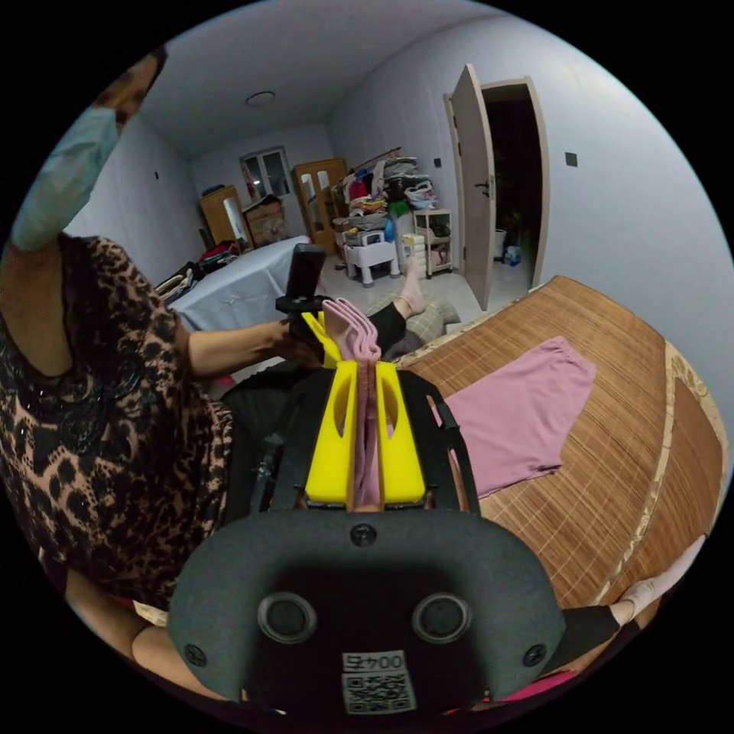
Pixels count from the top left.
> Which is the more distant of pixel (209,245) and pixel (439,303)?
pixel (209,245)
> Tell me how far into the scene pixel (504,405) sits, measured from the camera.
493 mm
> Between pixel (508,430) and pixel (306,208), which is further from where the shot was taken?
pixel (306,208)
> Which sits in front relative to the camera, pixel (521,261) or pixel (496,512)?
pixel (496,512)
